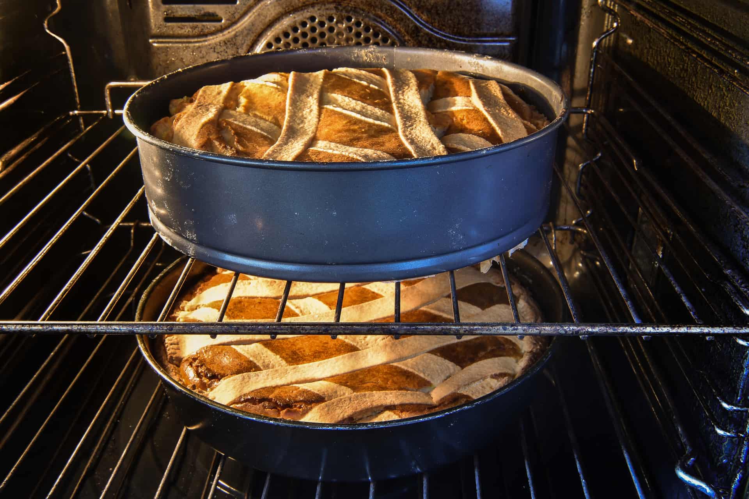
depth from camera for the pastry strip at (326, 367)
~0.691 m.
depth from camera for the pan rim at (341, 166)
~0.535 m.
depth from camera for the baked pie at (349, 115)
~0.645 m.
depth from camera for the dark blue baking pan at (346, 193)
~0.548 m.
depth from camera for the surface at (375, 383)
~0.684 m.
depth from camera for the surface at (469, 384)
~0.686 m.
